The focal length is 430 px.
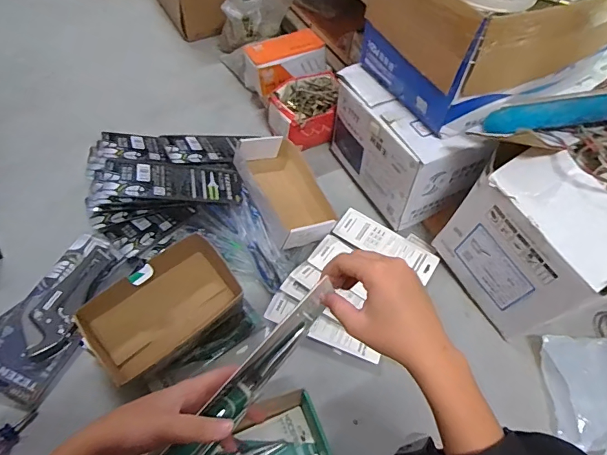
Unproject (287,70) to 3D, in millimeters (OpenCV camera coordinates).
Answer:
(-37, -385, 1050)

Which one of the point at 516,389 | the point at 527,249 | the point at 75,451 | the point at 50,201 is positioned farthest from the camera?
the point at 50,201

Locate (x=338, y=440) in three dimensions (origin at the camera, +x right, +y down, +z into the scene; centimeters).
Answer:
(5.8, 35.0, 70.4)

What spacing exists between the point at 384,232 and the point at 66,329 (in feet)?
2.091

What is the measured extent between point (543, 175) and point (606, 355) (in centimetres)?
39.1

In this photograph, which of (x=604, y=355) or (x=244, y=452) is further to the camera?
(x=604, y=355)

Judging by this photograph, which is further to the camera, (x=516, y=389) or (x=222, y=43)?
(x=222, y=43)

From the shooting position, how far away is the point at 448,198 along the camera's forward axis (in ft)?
3.121

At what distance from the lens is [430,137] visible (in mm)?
810

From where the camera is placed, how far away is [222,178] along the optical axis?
3.037 ft

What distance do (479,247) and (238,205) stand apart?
1.569 feet

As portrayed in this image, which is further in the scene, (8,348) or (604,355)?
(604,355)

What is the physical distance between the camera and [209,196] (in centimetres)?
88.0

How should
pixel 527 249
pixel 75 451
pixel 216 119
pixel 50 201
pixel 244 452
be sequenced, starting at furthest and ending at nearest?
pixel 216 119, pixel 50 201, pixel 527 249, pixel 244 452, pixel 75 451

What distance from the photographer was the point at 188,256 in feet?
2.614

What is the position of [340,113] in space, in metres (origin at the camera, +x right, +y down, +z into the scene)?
(0.086, -0.259, 0.973)

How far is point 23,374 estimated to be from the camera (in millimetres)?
692

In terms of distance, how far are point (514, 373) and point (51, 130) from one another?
1.195 metres

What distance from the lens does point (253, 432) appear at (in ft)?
2.139

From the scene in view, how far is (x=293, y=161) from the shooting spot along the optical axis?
99.2 centimetres

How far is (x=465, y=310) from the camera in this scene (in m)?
0.863

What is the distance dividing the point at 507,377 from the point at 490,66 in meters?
0.563

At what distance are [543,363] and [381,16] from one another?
0.712 metres
